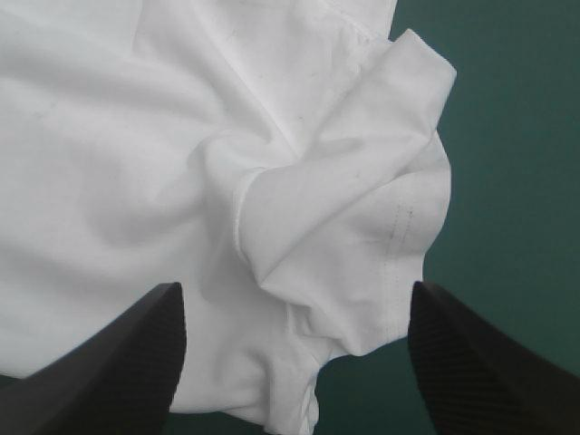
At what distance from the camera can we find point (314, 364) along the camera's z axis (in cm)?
23.9

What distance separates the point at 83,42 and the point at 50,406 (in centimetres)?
22.8

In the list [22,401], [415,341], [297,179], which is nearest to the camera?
[22,401]

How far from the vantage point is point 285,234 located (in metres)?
0.20

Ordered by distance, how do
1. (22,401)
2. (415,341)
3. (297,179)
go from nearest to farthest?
(22,401)
(415,341)
(297,179)

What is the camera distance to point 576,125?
0.819ft

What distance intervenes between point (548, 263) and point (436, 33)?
0.465 ft

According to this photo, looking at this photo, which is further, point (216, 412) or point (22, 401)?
point (216, 412)

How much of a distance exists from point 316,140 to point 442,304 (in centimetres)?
16.0

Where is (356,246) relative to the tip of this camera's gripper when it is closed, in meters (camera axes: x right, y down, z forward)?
(0.032, -0.008, 0.097)

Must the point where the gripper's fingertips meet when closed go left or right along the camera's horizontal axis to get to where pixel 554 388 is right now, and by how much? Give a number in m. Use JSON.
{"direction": "right", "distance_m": 0.041}

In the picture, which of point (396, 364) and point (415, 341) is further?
point (396, 364)

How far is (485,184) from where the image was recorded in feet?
0.82

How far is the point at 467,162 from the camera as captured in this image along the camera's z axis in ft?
0.83

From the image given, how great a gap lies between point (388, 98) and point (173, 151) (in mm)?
122

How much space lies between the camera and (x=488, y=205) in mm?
250

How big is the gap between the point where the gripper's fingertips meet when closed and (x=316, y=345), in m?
0.13

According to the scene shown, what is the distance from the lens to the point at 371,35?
25.5 cm

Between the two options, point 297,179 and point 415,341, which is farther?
point 297,179

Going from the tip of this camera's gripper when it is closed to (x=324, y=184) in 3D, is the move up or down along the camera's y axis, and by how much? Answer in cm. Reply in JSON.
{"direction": "up", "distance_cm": 3.8}

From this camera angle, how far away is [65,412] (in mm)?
65

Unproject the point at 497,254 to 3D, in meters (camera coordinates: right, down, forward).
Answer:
(0.115, 0.032, 0.249)

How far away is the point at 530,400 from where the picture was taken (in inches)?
2.68

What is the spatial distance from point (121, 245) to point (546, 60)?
0.855 ft

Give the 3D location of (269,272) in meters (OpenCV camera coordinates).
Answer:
(-0.009, 0.035, 0.206)

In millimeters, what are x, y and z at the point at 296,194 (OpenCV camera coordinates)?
(4, -1, 204)

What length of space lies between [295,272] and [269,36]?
13.2 centimetres
